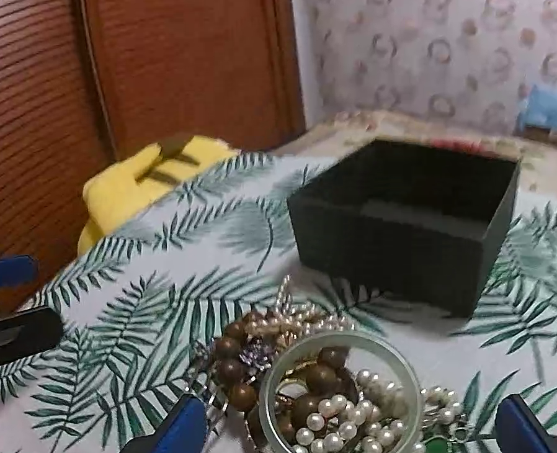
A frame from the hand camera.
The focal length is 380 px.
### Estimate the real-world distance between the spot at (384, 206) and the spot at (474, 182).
Best guess: 0.083 m.

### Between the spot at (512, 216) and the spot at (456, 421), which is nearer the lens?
The spot at (456, 421) is closest.

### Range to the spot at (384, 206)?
Roughly 0.327 m.

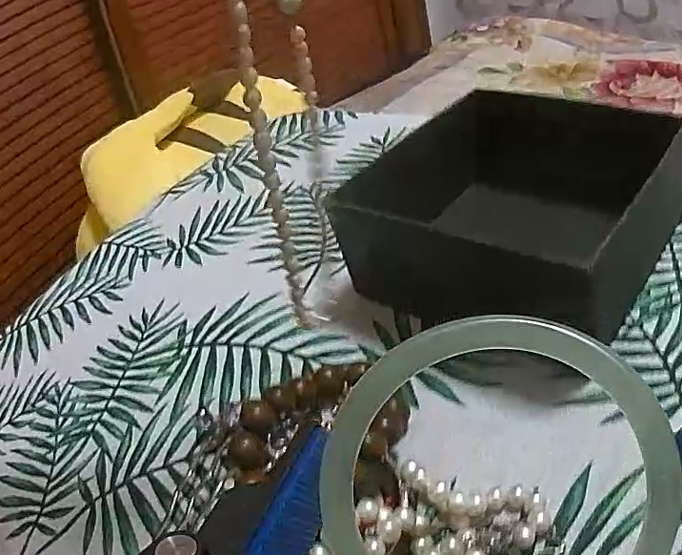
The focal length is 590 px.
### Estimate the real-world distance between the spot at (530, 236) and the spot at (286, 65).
Best guess: 1.003 m.

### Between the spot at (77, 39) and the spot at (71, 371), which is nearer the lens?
The spot at (71, 371) is closest.

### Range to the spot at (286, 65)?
Roughly 1.175 m.

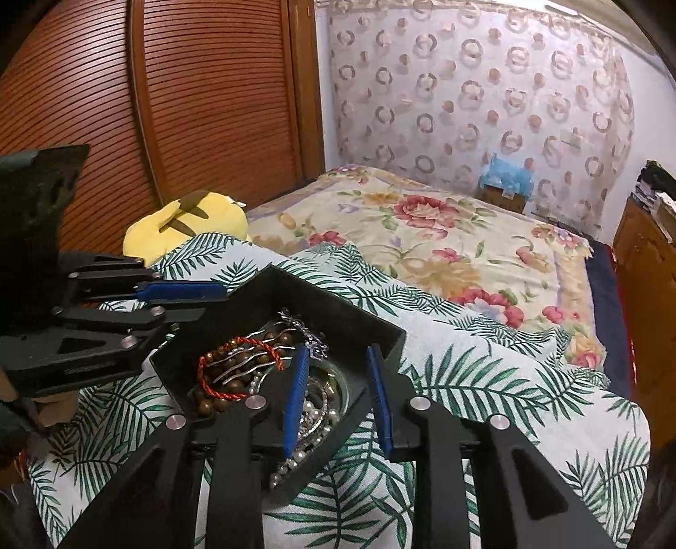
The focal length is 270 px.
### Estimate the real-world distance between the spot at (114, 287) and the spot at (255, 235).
Best guess: 0.706 m.

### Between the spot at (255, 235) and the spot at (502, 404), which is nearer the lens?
The spot at (502, 404) is closest.

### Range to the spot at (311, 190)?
Roughly 1.133 m.

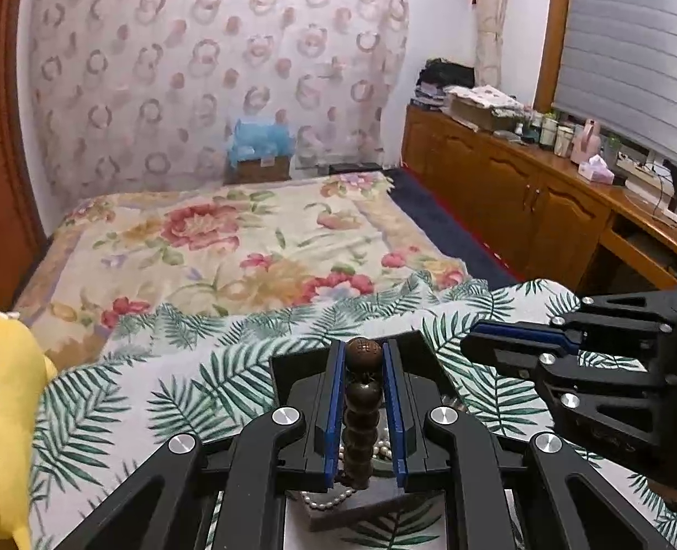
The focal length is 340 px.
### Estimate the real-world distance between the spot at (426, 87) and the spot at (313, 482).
Best guess: 2.312 m.

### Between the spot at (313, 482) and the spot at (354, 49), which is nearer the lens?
The spot at (313, 482) is closest.

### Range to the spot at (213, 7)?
Roughly 1.322 m.

